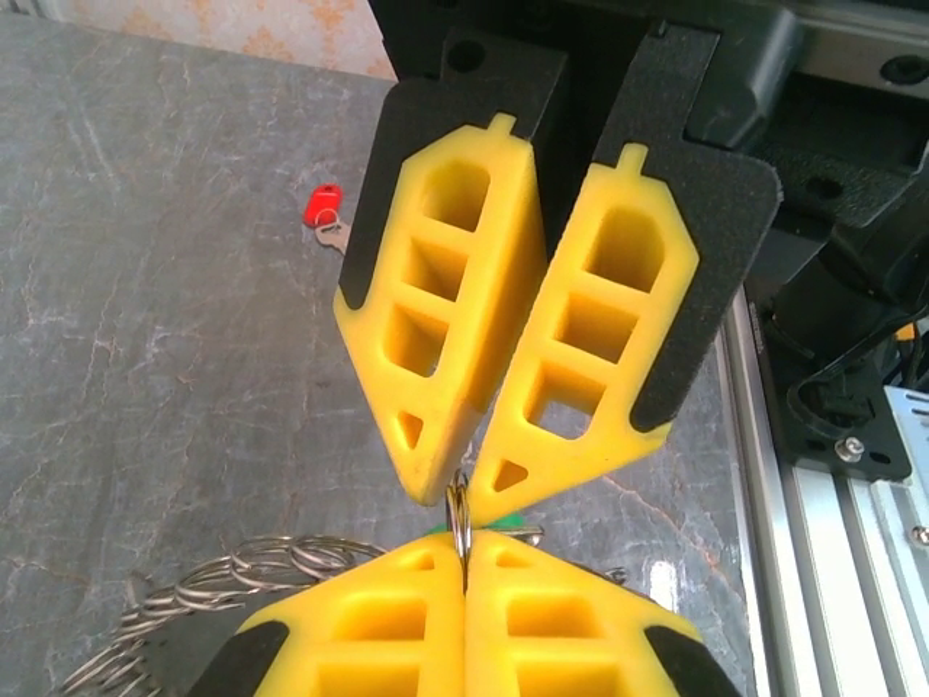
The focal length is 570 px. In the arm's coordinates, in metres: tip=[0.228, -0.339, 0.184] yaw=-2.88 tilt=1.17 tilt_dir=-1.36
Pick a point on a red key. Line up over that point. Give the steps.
Red key: at (321, 211)
Where the gripper would land: below the picture
Offset right in the picture ≈ -0.085 m
Offset up in the picture ≈ 0.308 m
Picture right, in the arm's axes = (cos(yaw), sin(yaw)) = (cos(-2.88), sin(-2.88)) = (-0.966, -0.259)
Picture up, in the arm's axes = (-sin(yaw), cos(yaw)) = (0.259, -0.966)
Move = offset right × picture right + offset up × picture up = -0.085 × (-0.966, -0.259) + 0.308 × (0.259, -0.966) = (0.162, -0.276) m
Goal = tip + move = (0.228, -0.339) + (0.162, -0.276) = (0.390, -0.615) m
Length of the move = √(0.162² + (-0.276)²) = 0.320 m
Lined up before the move (within 0.02 m)? 0.320 ≥ 0.02, so no
